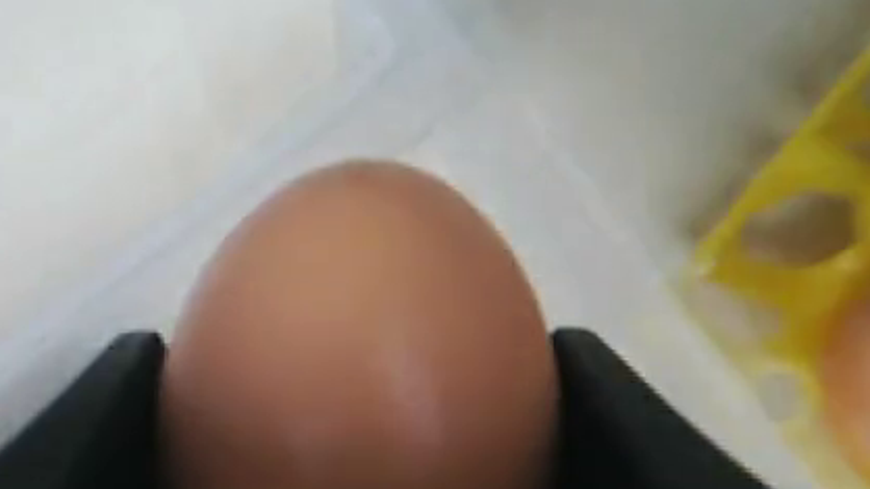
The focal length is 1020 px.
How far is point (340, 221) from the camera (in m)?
0.105
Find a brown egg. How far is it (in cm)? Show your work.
Position in the image: (361, 381)
Edge pixels: (161, 422), (554, 422)
Size in pixels = 554 - 161 = 393 px
Physical size ≈ 3.9 cm
Depth = focal length * physical size / size in pixels = 1020 * 3.9 / 393 = 10.1 cm
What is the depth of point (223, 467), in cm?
9.7
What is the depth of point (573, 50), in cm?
25.9
